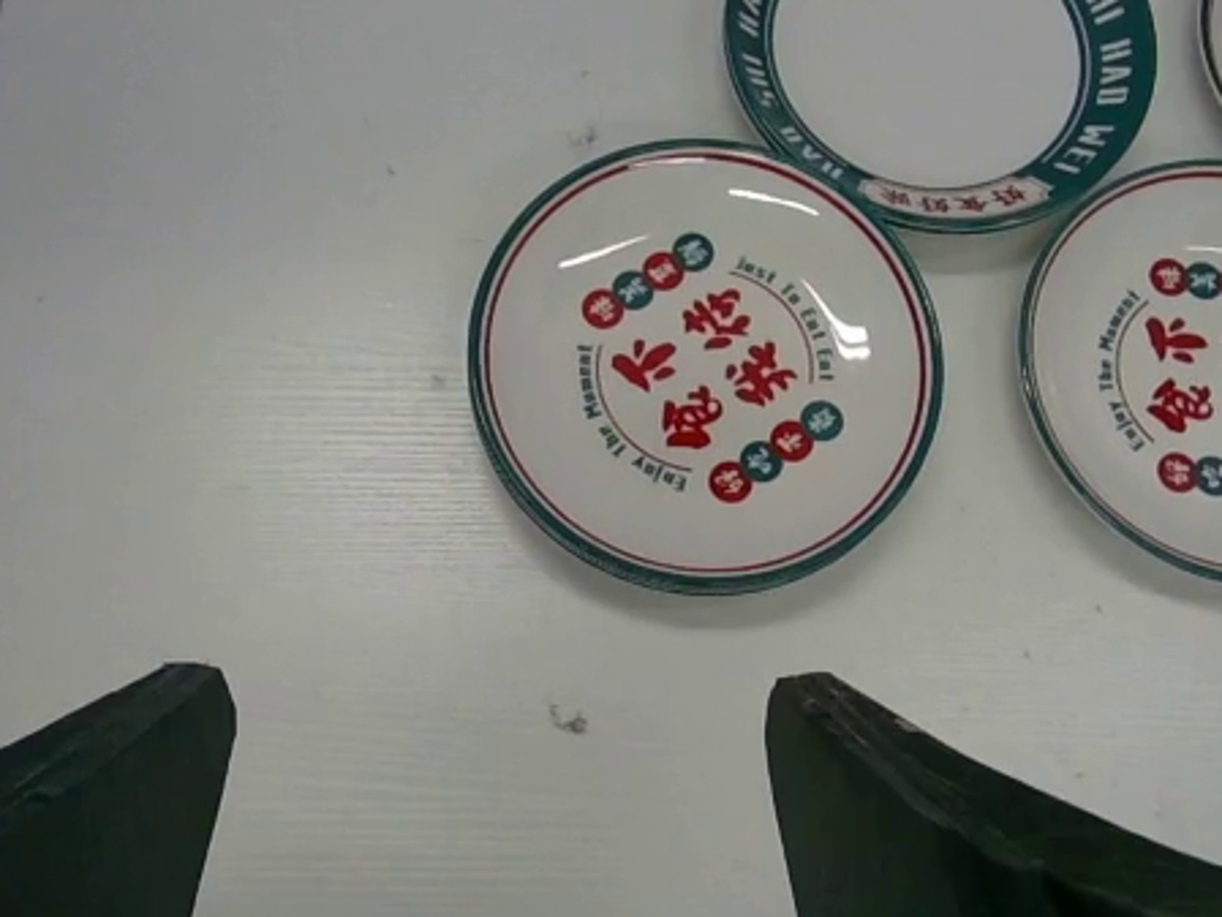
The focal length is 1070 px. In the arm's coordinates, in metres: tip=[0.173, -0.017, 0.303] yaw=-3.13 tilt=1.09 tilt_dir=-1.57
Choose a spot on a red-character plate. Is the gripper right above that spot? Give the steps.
Red-character plate: at (711, 360)
Spot straight below the gripper: (501, 758)
Gap right in the picture ≈ 0.089 m
Gap up in the picture ≈ 0.169 m
Picture right, in the arm's axes = (cos(yaw), sin(yaw)) = (cos(-3.13), sin(-3.13)) = (-1.000, -0.012)
Picture up, in the arm's axes = (-sin(yaw), cos(yaw)) = (0.012, -1.000)
Move = gap right × picture right + gap up × picture up = 0.089 × (-1.000, -0.012) + 0.169 × (0.012, -1.000) = (-0.087, -0.170) m
Target = tip + move = (0.173, -0.017) + (-0.087, -0.170) = (0.086, -0.187) m
Distance to move = √((-0.087)² + (-0.170)²) = 0.191 m
Lined up (within 0.02 m)? 0.191 ≥ 0.02, so no
